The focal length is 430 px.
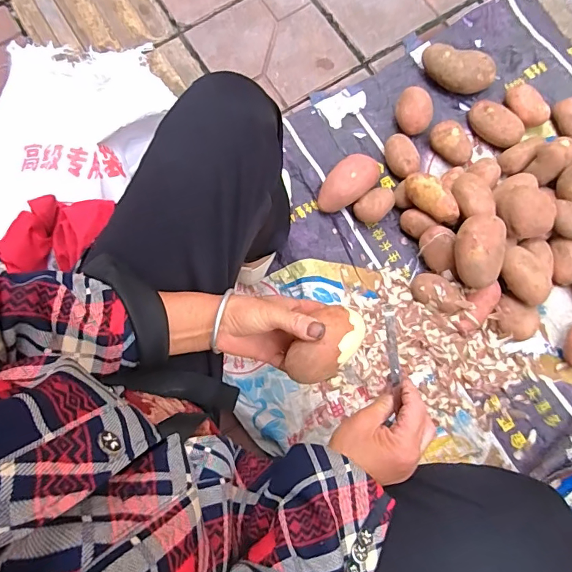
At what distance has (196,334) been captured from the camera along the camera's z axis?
16.85 inches

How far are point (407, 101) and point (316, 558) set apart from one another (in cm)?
80.9

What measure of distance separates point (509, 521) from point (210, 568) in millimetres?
283

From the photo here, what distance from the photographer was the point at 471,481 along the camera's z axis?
18.15 inches

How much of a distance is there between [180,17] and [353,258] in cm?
68.8

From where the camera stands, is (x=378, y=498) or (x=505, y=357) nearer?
(x=378, y=498)

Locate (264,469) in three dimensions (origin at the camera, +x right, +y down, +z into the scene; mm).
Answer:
(-24, 199, 470)

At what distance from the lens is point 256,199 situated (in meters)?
0.464

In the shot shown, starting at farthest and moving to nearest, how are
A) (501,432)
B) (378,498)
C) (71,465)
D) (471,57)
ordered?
1. (471,57)
2. (501,432)
3. (378,498)
4. (71,465)

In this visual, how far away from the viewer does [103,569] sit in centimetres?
20.5

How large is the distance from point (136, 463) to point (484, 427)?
0.686m

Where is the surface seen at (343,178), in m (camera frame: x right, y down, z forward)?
(0.110, -0.206, 0.831)

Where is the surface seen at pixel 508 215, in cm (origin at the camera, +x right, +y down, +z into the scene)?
(39.0, -12.4, 76.2)

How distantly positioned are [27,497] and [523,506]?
1.393 feet

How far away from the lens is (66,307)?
14.94 inches

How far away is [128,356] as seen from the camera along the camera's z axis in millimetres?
402

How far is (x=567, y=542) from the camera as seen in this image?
390 mm

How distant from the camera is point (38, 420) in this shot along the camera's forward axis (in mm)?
231

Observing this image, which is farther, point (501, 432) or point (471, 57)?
point (471, 57)

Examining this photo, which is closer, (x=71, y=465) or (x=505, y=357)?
(x=71, y=465)

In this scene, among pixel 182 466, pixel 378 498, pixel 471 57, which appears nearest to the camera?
pixel 182 466

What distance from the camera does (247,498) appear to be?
1.469 ft

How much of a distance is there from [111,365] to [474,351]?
650mm
